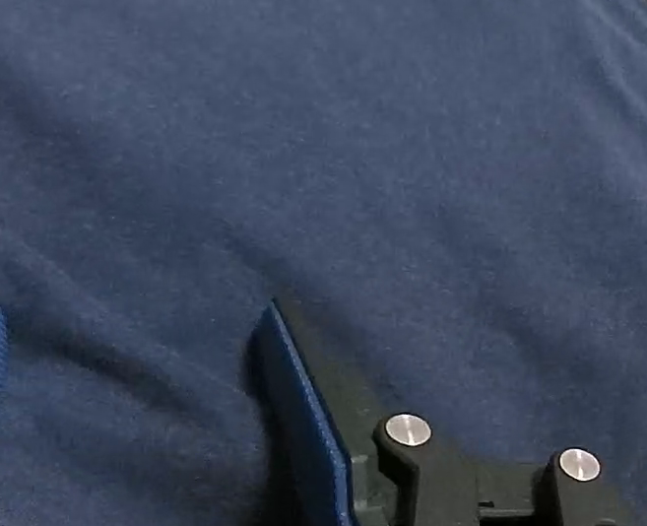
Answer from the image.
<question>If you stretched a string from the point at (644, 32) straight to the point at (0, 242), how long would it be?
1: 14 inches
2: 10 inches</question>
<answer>2: 10 inches</answer>
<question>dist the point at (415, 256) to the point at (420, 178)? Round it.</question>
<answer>1 inch</answer>
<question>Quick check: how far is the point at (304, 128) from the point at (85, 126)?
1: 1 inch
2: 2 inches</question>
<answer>2: 2 inches</answer>
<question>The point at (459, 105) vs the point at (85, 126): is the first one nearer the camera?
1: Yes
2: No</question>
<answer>2: No</answer>
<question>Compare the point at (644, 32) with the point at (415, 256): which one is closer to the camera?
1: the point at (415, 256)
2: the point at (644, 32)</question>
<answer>1: the point at (415, 256)</answer>
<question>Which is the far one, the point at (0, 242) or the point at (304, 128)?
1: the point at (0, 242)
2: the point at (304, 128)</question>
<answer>2: the point at (304, 128)</answer>
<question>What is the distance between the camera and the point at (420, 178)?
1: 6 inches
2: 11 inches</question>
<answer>1: 6 inches</answer>
